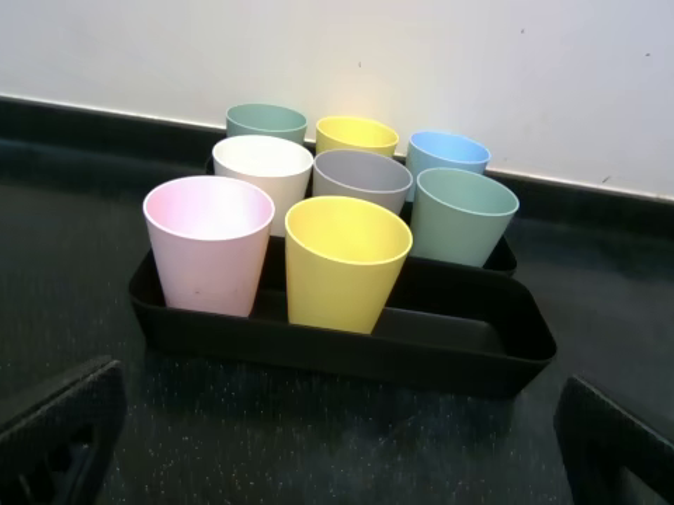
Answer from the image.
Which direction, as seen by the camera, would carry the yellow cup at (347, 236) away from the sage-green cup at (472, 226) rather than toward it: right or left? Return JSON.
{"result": "left"}
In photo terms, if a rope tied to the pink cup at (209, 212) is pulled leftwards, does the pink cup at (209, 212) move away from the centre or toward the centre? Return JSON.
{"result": "away from the centre"}
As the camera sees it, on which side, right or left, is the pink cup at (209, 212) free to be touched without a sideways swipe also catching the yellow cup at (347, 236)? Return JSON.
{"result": "left"}
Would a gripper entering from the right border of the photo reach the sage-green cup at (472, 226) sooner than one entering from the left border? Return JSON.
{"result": "yes"}
